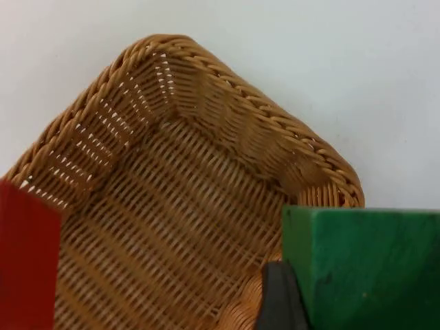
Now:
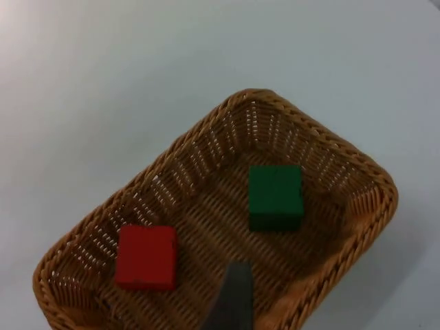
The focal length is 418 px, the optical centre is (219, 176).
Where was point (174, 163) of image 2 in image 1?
[52, 159]
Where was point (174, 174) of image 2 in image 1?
[56, 172]
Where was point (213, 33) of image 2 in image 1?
out of view
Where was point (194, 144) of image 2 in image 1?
[79, 127]
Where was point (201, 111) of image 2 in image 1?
[105, 57]
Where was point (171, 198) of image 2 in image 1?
[59, 202]
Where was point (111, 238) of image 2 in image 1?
out of view
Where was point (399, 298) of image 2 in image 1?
hidden
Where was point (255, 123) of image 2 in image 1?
[171, 84]
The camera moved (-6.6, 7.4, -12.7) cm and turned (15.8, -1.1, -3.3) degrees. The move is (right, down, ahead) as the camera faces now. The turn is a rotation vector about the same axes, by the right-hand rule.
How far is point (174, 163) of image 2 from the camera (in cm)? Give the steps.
Same point in image 1: (52, 159)
Lens distortion: small
Without the rotation = (52, 159) rotated by (-15.8, 1.1, 3.3) degrees = (55, 266)
Parallax in x = 55 - 174 = -119 px
Pixels from centre = 55 - 219 = -164 px
Depth = (focal length × move right - pixels from centre × move ahead) / parallax = (418 × (-6.6) - (-164) × (-12.7)) / (-119) = (-2758.8 - 2082.8) / (-119) = -4841.6 / (-119) = 40.7 cm
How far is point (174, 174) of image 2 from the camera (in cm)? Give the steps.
Same point in image 1: (56, 172)
Lens distortion: small
Without the rotation = (56, 172) rotated by (-15.8, 1.1, 3.3) degrees = (57, 280)
Parallax in x = 57 - 174 = -117 px
Pixels from centre = 57 - 219 = -162 px
Depth = (focal length × move right - pixels from centre × move ahead) / parallax = (418 × (-6.6) - (-162) × (-12.7)) / (-117) = (-2758.8 - 2057.4) / (-117) = -4816.2 / (-117) = 41.2 cm
